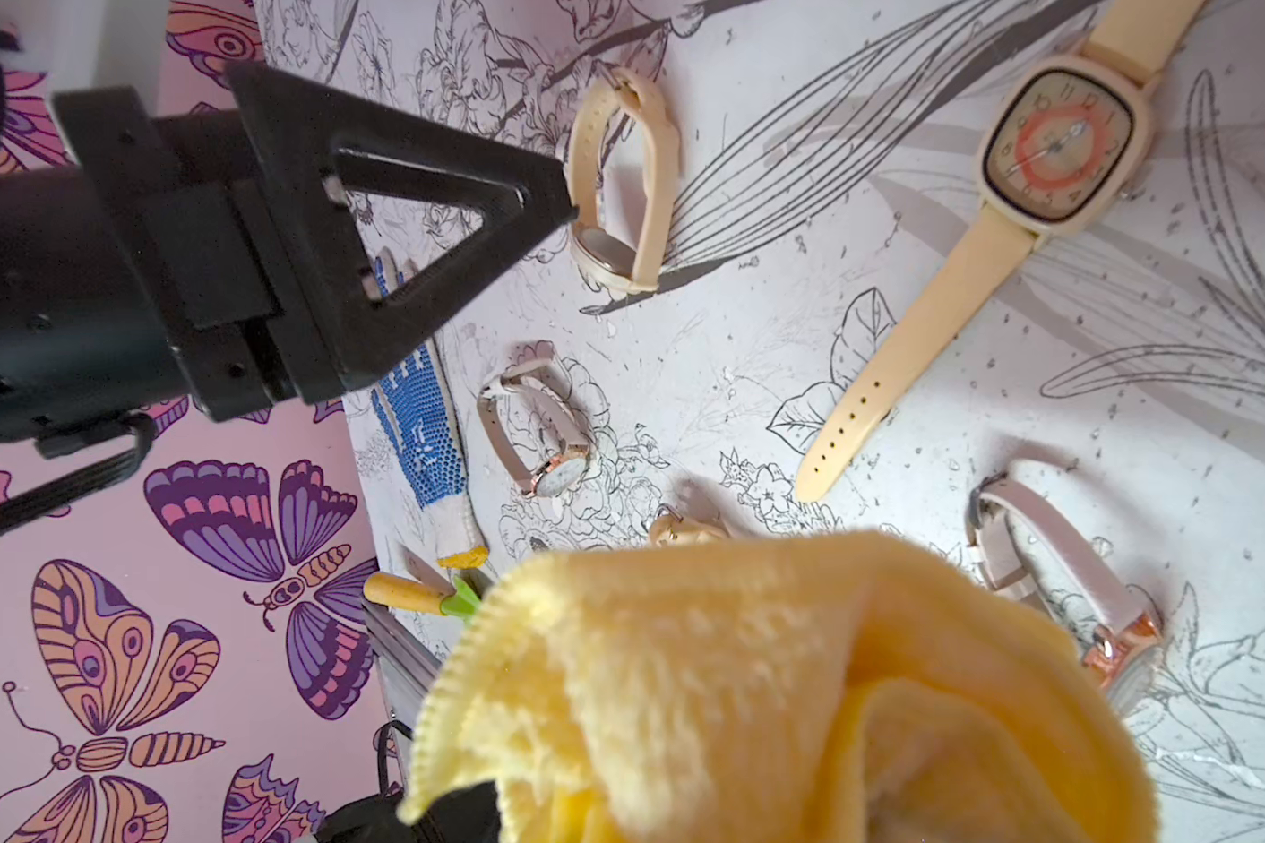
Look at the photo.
Input: Hey, how wide's the dial near (1065, 132), in cm? Tell me briefly.
Output: Edge to edge, the dial near (1065, 132) spans 2.8 centimetres.
Input: The dial near (1065, 132) or the cream watch near (617, 266), which one's closer? Answer in a sentence.
Output: Of the cream watch near (617, 266) and the dial near (1065, 132), the one in front from the camera's view is the dial.
Input: Could you tell me how far apart the cream watch near (617, 266) and the dial near (1065, 132) really are, in cm? Answer in a sentence.
Output: A string stretched from the cream watch near (617, 266) to the dial near (1065, 132) would measure 16.4 centimetres.
